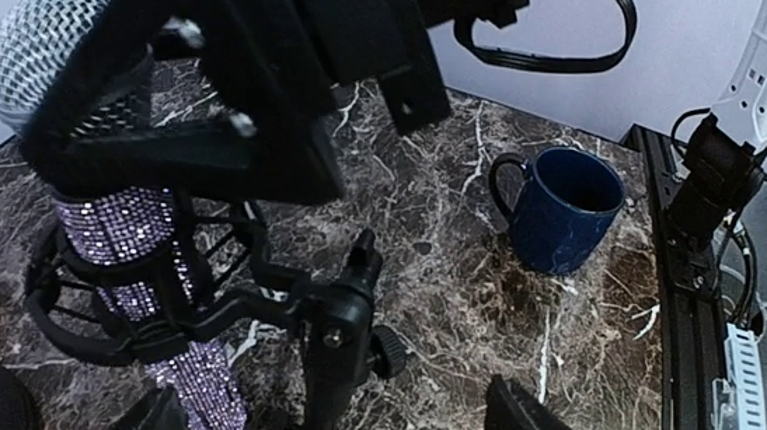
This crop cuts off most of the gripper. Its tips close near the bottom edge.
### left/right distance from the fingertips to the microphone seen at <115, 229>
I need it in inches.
Left: 3in.

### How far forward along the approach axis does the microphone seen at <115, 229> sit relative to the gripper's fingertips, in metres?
0.06m.

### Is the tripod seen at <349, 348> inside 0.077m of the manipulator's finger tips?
Yes.

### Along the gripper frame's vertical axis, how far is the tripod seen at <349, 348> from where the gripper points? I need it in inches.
Down: 1in.

